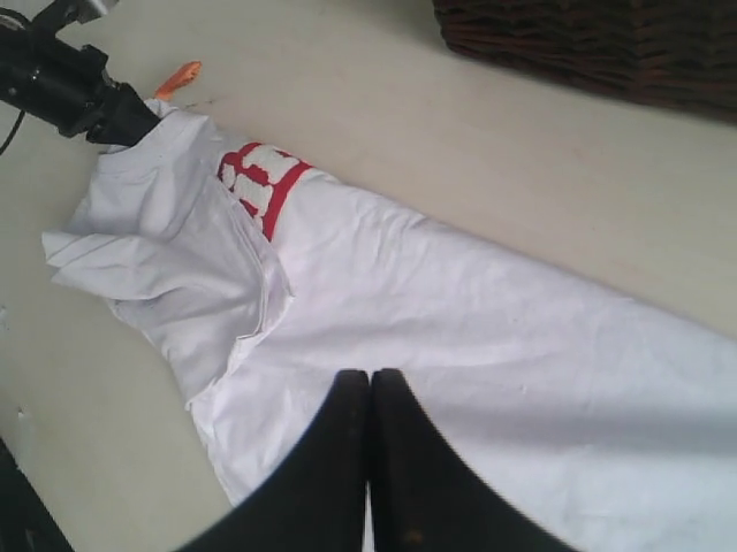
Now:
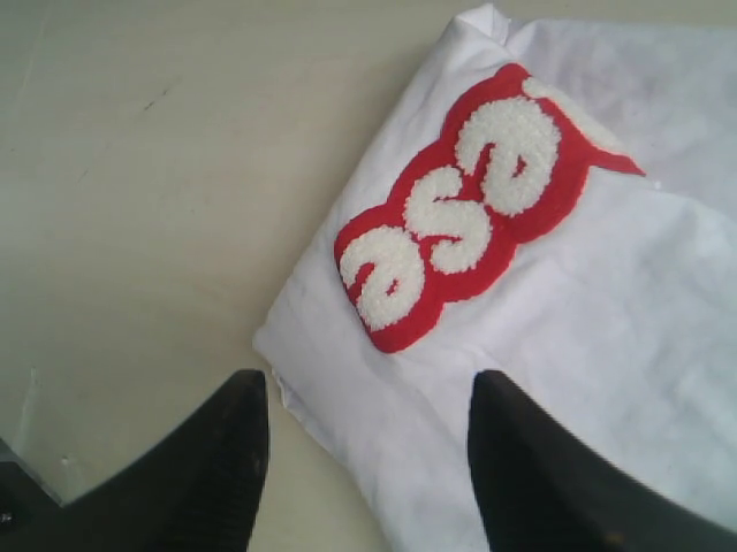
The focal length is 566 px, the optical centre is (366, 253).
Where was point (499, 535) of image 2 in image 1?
on the gripper
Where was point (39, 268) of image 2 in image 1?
[31, 213]
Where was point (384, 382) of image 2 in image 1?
hidden
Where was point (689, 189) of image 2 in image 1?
[636, 431]
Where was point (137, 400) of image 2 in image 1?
[109, 390]
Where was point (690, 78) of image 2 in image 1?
[665, 342]
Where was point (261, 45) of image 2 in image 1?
[319, 109]
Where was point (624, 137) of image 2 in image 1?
[602, 365]
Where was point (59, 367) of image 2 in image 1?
[32, 322]
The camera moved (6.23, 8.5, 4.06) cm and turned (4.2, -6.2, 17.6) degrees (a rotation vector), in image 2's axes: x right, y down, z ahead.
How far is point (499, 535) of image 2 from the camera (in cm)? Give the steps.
In image 1: it moves with the camera, so can't triangulate
Depth by eye ≈ 9.9 cm
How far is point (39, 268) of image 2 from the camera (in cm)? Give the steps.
In image 1: (31, 213)
Lens distortion: small
Without the rotation = (31, 213) rotated by (-4.2, 6.2, -17.6) degrees = (117, 344)
Shift in x = 117 - 39 = 78 px
Pixels from centre = 117 - 366 = -249 px
Depth = (focal length × move right - pixels from centre × move ahead) / shift = (566 × 6.23 - (-249) × 4.06) / 78 = (3526.18 - (-1010.94)) / 78 = 4537.12 / 78 = 58.2 cm
